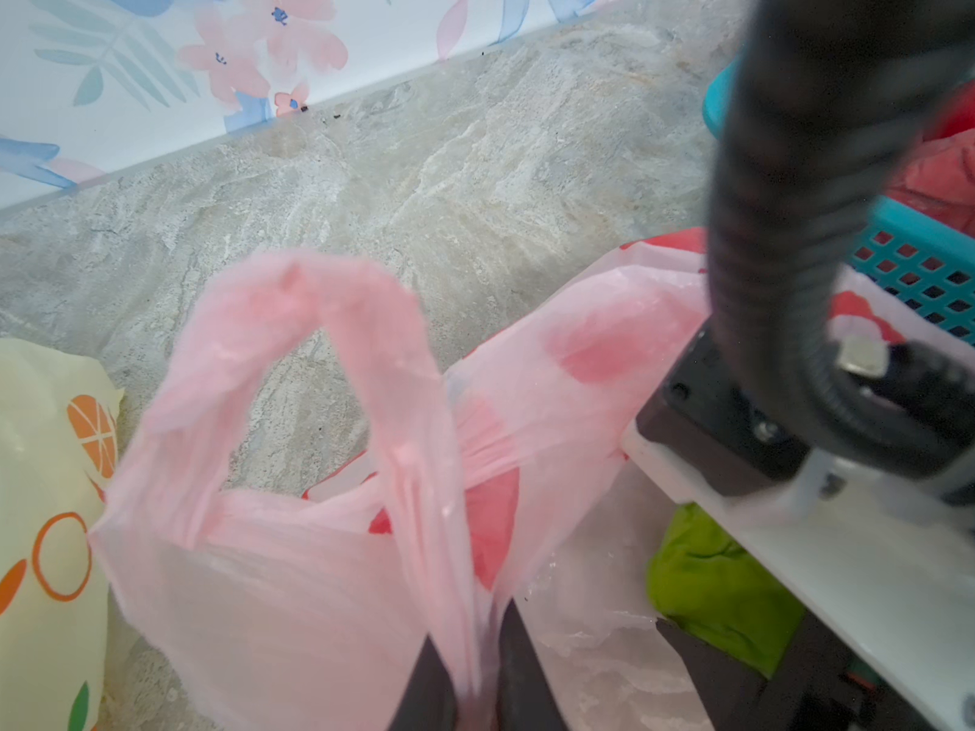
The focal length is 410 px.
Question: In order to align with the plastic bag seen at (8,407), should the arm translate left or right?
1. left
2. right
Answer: 1.

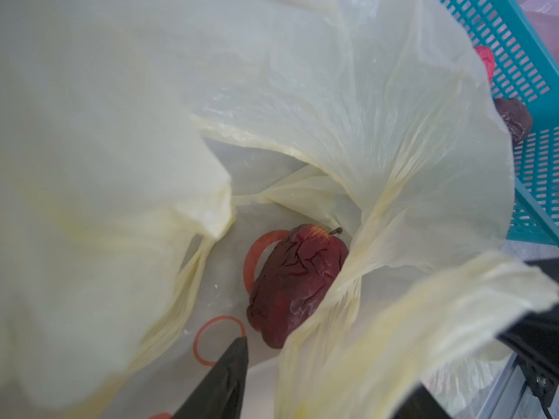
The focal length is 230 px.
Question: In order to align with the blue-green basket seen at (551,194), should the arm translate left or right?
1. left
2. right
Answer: 2.

